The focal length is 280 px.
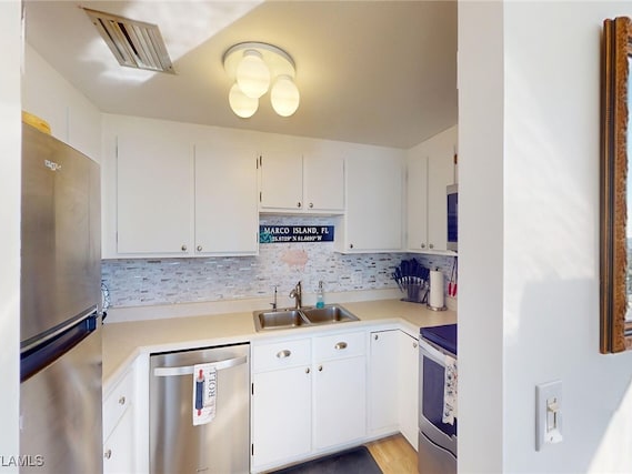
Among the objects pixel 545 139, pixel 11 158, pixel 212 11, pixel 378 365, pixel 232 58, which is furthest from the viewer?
pixel 378 365

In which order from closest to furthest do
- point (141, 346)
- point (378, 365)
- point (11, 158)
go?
point (11, 158)
point (141, 346)
point (378, 365)

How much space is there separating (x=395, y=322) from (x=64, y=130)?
2.27 m

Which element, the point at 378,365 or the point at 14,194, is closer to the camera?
the point at 14,194

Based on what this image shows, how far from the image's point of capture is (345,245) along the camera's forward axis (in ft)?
7.71

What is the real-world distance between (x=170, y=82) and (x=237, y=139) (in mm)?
647

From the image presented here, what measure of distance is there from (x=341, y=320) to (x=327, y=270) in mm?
507

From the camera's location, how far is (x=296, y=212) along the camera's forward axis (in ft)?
7.26

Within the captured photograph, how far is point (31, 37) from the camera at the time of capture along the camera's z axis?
3.69 feet

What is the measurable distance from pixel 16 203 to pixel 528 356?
0.96m

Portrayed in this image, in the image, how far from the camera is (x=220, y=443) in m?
1.65

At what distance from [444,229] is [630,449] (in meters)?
1.47

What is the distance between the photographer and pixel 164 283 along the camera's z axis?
6.98 feet

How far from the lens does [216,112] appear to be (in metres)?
1.81

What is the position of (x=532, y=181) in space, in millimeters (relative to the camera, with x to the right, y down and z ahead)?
(437, -112, 548)

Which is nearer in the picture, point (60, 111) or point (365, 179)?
point (60, 111)

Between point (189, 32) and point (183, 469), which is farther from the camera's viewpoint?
point (183, 469)

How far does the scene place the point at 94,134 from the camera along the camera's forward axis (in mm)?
1722

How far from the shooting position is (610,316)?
0.60m

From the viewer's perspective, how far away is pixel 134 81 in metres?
1.47

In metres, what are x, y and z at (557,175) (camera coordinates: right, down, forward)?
(0.51, -0.13, 0.57)

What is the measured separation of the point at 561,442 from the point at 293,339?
144 centimetres

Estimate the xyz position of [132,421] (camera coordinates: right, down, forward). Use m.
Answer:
(-0.96, 0.97, 1.49)
